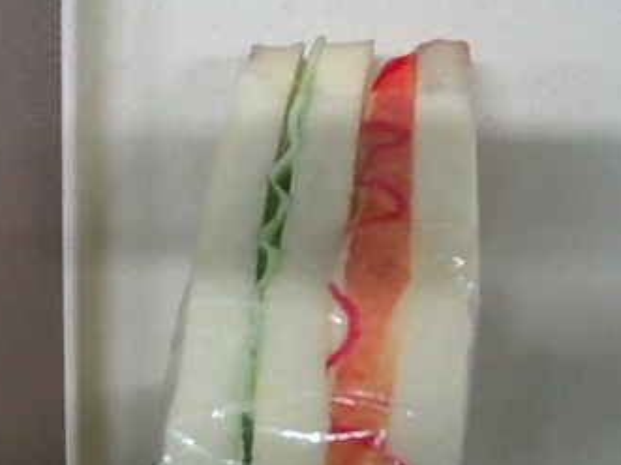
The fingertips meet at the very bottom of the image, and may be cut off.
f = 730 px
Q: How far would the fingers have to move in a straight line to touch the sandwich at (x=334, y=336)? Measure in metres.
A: I'd put it at 0.05 m.
